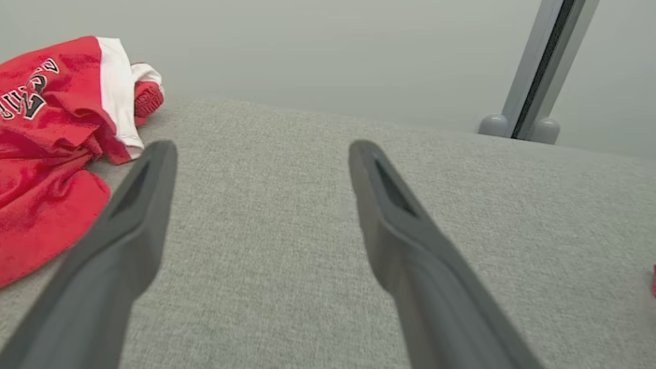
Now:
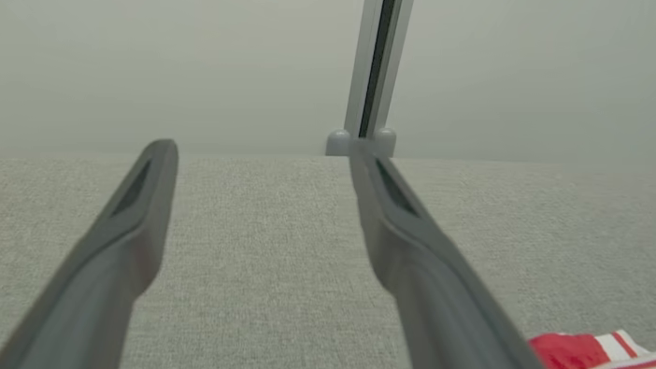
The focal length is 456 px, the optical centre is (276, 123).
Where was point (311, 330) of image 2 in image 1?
[527, 307]
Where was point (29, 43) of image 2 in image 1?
out of view
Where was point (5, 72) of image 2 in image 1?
[178, 23]
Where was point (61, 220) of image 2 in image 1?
[259, 161]
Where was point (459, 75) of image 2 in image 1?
[647, 68]
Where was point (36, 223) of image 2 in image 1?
[238, 161]
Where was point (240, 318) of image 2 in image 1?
hidden
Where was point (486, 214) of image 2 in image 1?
out of view
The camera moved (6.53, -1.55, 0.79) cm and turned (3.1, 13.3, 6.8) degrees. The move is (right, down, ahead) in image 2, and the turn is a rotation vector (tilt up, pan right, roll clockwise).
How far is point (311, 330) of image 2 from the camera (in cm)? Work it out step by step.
Match in image 1: (527, 307)
Lens distortion: small
Corrected for the turn = (527, 307) rotated by (-3.1, -13.3, -6.8) degrees = (426, 294)
Parallax in x = 426 − 311 = 115 px
Pixels from centre = 426 − 276 = 150 px
Depth = (focal length × move right − pixels from centre × move ahead) ÷ parallax = (456 × 6.53 − 150 × 0.79) ÷ 115 = (2977.68 − 118.5) ÷ 115 = 2859.18 ÷ 115 = 24.9 cm
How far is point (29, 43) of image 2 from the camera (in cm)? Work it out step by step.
Match in image 1: out of view, so can't triangulate
Estimated depth ≈ 63.8 cm
